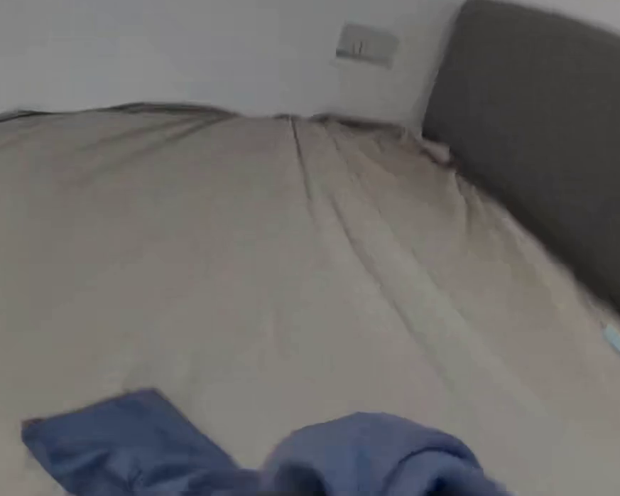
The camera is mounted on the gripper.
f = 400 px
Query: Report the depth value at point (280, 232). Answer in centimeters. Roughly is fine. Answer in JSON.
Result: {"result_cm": 62}
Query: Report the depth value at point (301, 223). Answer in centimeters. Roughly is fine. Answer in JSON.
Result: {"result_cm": 65}
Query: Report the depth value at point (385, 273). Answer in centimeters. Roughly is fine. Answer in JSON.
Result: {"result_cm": 57}
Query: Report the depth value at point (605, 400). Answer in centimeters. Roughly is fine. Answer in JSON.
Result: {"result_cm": 42}
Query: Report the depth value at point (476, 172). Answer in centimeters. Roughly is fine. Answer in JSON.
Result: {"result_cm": 100}
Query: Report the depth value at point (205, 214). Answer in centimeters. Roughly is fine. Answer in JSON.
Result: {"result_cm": 62}
